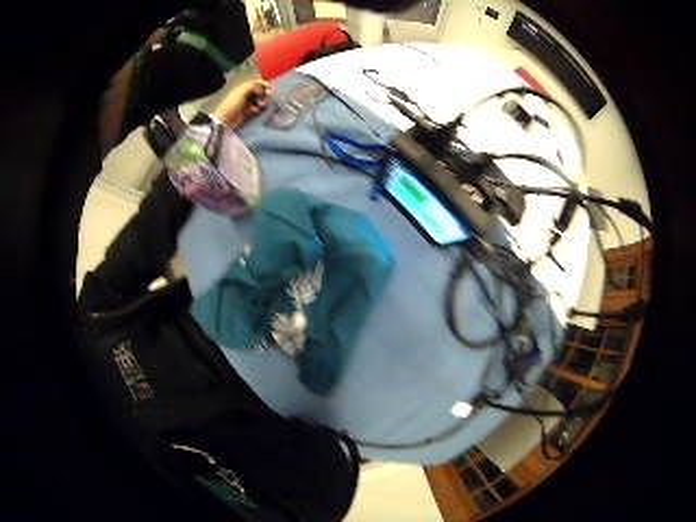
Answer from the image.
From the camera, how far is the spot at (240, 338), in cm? 17.6 centimeters.
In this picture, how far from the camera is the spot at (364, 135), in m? 0.225 meters.
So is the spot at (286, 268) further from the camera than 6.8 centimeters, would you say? Yes.
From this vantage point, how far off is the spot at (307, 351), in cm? 18.5 centimeters.
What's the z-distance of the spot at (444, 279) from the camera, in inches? 8.4 inches.
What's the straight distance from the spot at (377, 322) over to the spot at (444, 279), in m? 0.113 meters.
